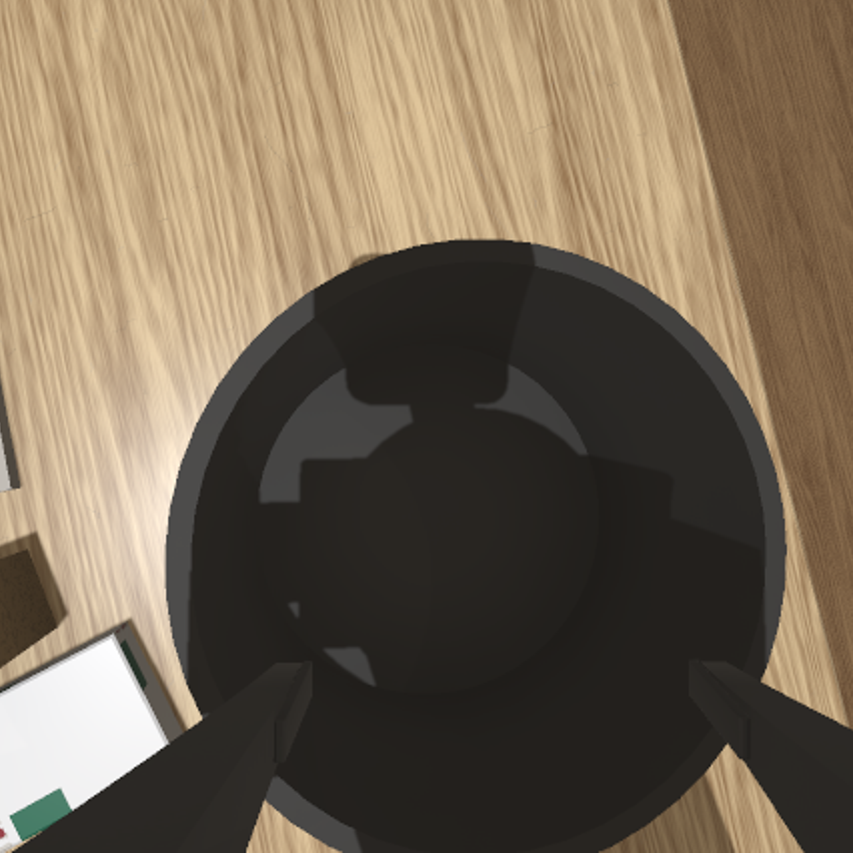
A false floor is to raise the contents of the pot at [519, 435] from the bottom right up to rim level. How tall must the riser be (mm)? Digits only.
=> 90
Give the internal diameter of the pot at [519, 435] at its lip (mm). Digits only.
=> 120
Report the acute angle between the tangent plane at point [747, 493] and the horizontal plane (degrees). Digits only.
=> 88
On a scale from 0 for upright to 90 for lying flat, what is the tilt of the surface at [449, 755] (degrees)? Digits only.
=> 5
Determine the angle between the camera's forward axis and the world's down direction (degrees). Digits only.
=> 8
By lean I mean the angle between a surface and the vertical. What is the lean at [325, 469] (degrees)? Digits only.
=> 90
